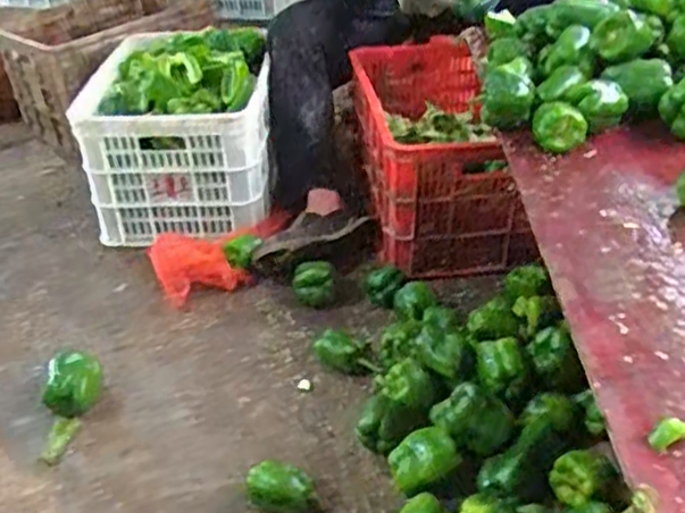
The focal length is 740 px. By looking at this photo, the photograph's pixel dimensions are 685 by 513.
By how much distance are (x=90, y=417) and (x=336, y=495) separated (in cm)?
35.8

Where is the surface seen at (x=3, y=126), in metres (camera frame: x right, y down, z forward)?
(-0.669, -0.257, 1.453)

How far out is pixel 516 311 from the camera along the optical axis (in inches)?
42.90

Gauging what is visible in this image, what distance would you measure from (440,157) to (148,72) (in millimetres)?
476

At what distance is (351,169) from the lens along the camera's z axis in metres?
1.33

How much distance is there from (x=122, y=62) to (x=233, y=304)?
1.401ft

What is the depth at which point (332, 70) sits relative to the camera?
136.4 centimetres

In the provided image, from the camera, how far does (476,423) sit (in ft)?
3.03

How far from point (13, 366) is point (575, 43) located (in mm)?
934

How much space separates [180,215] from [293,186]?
209 millimetres

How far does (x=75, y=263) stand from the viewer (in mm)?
1243

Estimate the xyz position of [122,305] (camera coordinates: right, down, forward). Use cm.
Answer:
(-35.2, 7.9, 117.7)

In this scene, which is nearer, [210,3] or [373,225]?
[373,225]

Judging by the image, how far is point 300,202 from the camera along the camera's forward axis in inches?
51.02

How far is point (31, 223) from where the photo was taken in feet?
4.26

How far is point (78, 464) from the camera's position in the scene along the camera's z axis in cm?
95.9

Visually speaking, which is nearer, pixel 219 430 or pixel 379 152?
pixel 219 430

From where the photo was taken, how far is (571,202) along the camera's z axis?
0.90 metres

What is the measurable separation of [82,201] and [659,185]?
0.94m

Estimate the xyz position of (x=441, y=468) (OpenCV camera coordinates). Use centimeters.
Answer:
(12.0, 25.8, 90.6)

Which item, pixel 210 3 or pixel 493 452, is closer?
pixel 493 452

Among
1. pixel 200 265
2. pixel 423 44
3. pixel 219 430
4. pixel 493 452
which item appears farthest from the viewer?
pixel 423 44

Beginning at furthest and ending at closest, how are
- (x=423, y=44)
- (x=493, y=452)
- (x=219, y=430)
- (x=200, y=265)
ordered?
1. (x=423, y=44)
2. (x=200, y=265)
3. (x=219, y=430)
4. (x=493, y=452)
